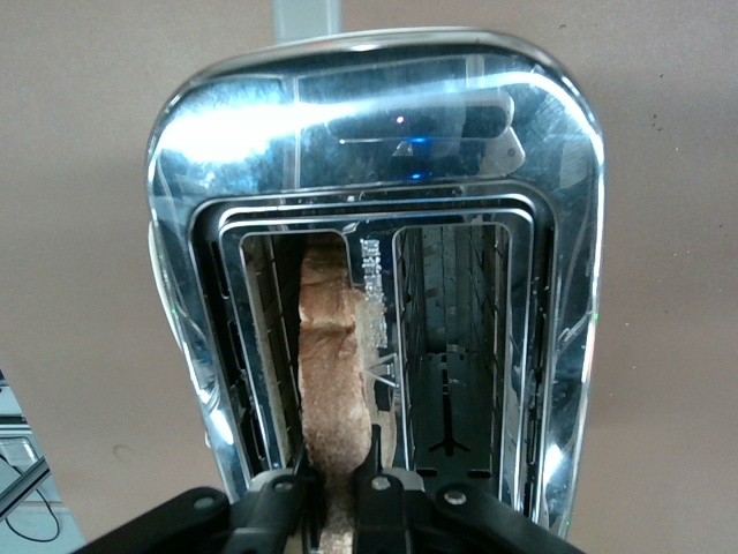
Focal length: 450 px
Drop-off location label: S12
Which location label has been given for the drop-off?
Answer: The drop-off location label is S12.
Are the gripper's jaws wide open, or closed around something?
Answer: Closed around something
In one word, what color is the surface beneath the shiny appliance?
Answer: Brown
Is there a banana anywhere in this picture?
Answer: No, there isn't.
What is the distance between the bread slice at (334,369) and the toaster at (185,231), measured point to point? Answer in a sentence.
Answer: The actual distance between the bread slice at (334,369) and the toaster at (185,231) is close to 6.9 centimetres.
